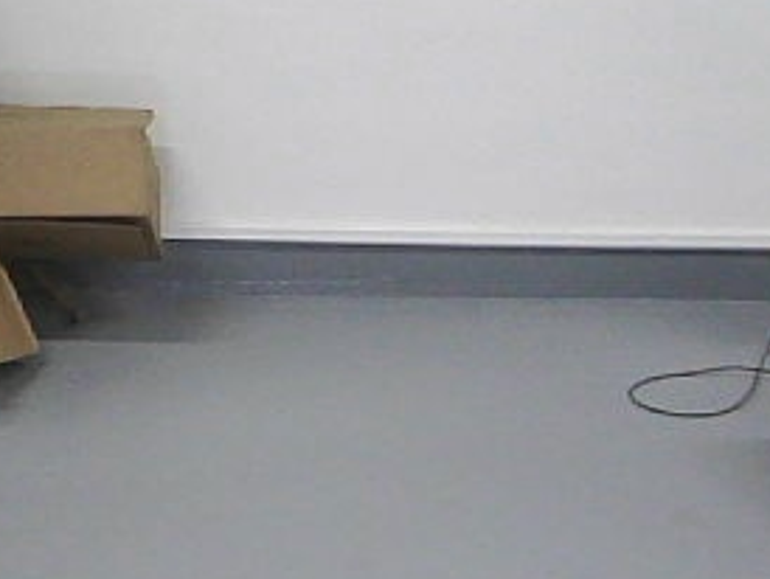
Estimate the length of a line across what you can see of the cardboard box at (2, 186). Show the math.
True span ≈ 25.8 cm
Edge pixels: (2, 105), (2, 254)
Span in the image = 254 − 105 = 149 px
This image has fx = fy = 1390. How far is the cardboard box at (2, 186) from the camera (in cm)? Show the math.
Depth = focal length × true span / span in the image = 1390 × 25.8 / 149 = 240.7 cm
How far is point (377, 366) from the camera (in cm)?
245.4
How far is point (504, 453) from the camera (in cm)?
217.0
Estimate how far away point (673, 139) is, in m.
2.572
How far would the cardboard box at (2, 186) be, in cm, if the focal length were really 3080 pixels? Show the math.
Depth = focal length × true span / span in the image = 3080 × 25.8 / 149 = 533.3 cm
